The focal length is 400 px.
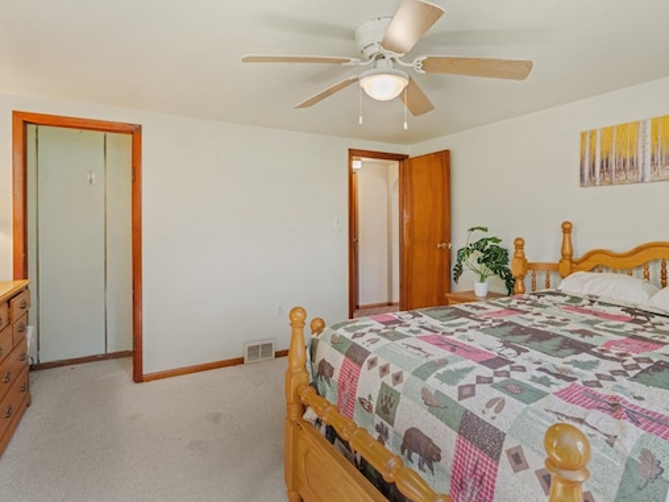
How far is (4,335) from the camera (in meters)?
2.47

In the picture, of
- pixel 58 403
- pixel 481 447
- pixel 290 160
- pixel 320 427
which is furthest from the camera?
pixel 290 160

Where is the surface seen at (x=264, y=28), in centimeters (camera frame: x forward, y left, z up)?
(193, 34, 109)

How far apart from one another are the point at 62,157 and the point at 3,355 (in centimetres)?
214

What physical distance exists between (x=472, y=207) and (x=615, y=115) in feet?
4.91

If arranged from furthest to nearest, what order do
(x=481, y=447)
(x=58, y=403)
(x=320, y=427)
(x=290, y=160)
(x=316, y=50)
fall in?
(x=290, y=160)
(x=58, y=403)
(x=316, y=50)
(x=320, y=427)
(x=481, y=447)

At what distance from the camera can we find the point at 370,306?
6197 mm

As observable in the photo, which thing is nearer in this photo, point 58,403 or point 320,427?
point 320,427

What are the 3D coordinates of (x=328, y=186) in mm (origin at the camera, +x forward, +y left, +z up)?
(4294, 54, 703)

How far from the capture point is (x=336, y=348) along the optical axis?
1.76 meters

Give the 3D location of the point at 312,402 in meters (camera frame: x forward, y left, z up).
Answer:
(1.71, 0.09, -0.64)

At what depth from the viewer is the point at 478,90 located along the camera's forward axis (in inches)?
110

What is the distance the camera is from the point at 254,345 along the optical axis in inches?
154

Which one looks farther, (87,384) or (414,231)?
(414,231)

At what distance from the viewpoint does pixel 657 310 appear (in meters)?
2.14

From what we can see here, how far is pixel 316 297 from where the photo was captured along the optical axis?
14.1ft

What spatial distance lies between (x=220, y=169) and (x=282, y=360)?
1.92 metres

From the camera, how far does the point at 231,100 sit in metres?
3.08

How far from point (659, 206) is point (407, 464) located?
2.54 m

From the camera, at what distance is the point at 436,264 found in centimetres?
431

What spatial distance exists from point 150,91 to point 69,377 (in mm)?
2518

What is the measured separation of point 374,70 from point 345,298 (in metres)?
3.01

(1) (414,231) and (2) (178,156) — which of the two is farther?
(1) (414,231)
